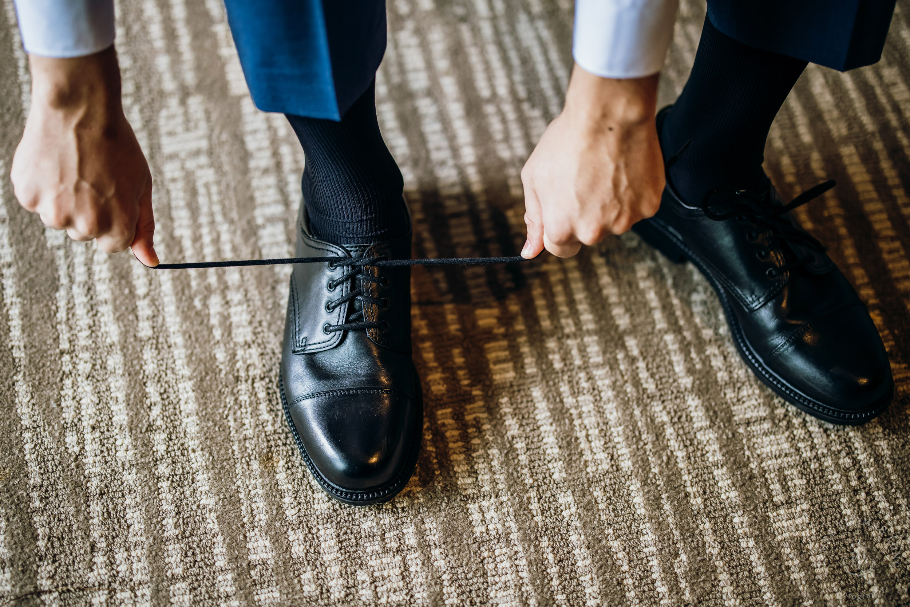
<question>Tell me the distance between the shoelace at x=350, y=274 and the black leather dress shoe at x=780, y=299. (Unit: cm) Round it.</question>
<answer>roughly 33 centimeters</answer>
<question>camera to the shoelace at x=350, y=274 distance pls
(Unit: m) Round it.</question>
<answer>Close to 0.54 meters.</answer>
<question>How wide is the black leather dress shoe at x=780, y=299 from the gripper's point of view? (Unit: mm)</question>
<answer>Best guess: 99 millimeters.</answer>
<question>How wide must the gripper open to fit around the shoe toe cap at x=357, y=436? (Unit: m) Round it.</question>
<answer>About 0.09 meters across.</answer>
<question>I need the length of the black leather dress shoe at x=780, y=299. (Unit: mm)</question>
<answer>It's 293 millimeters long.</answer>
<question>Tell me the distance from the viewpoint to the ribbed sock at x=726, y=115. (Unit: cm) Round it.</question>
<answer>I'd say 54 centimeters.</answer>
